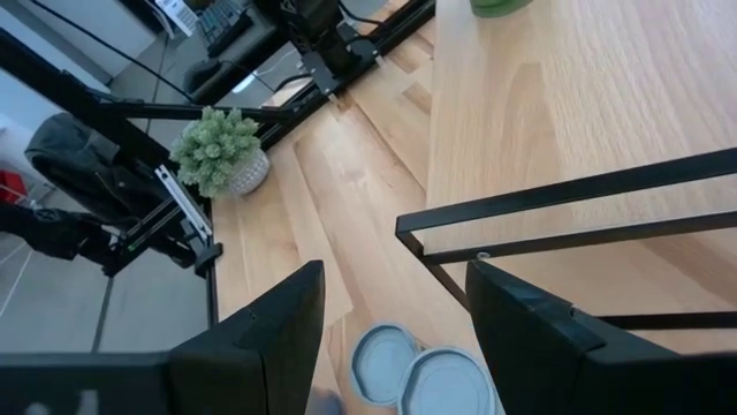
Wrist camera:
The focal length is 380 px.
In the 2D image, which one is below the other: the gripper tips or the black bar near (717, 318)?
the black bar near (717, 318)
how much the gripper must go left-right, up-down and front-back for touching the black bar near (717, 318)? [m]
right 0.23 meters / down 0.10 meters / forward 0.11 meters
